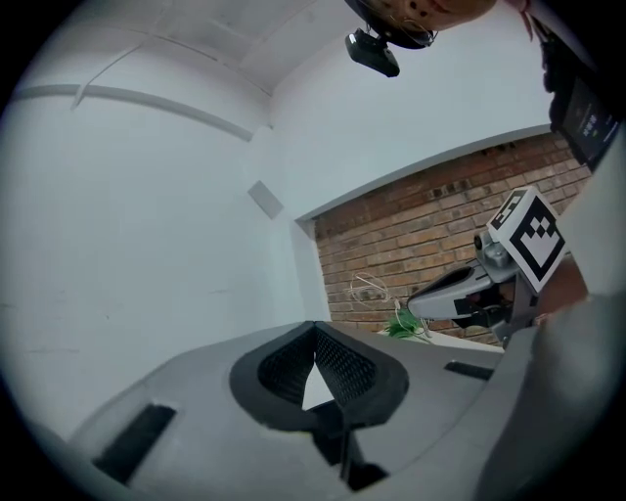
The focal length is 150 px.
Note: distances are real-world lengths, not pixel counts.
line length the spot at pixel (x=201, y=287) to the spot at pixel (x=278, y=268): 43cm
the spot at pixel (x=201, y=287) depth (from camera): 52cm
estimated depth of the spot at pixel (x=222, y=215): 67cm
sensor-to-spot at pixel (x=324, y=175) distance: 74cm
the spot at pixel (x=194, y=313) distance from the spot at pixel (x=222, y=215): 48cm
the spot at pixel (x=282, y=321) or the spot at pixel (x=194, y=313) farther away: the spot at pixel (x=282, y=321)
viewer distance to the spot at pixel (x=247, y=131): 85cm
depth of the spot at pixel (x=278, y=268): 86cm
